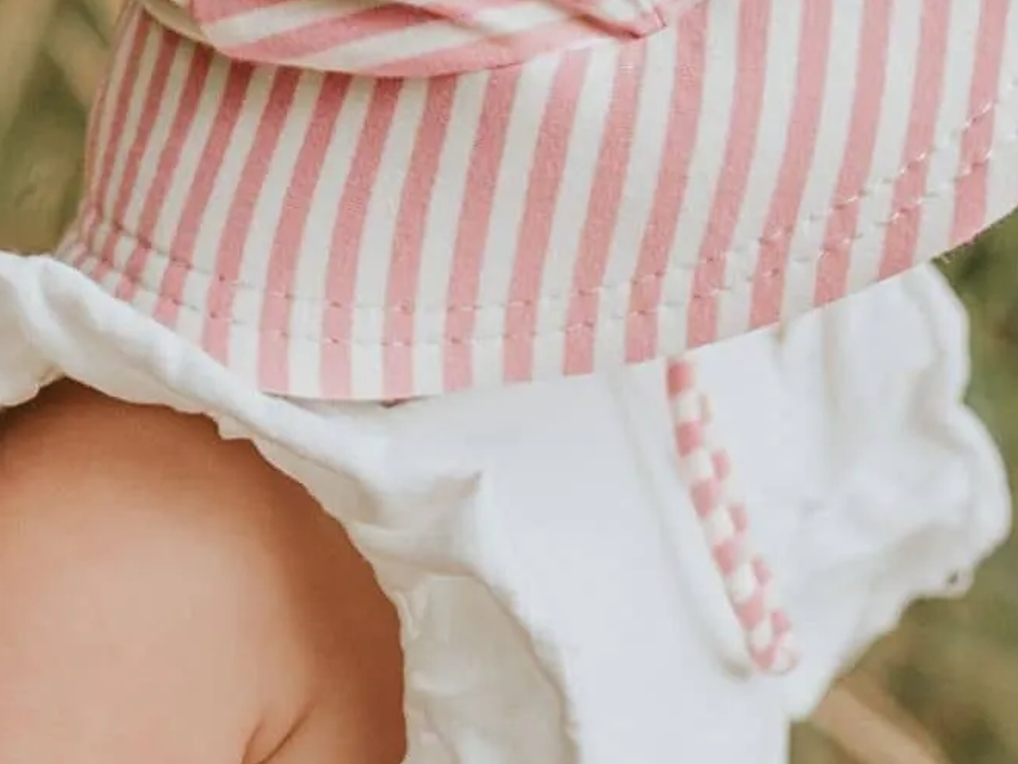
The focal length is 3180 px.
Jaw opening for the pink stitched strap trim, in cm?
0.9 cm
